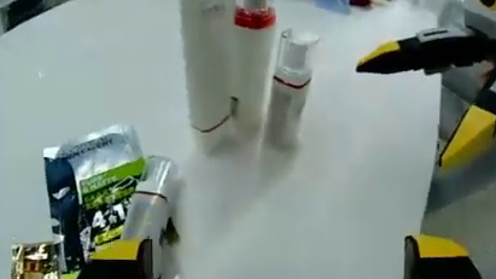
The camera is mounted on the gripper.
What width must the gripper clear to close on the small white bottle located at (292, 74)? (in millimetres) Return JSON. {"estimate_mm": 31}
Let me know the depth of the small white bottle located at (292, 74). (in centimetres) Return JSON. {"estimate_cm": 20.8}
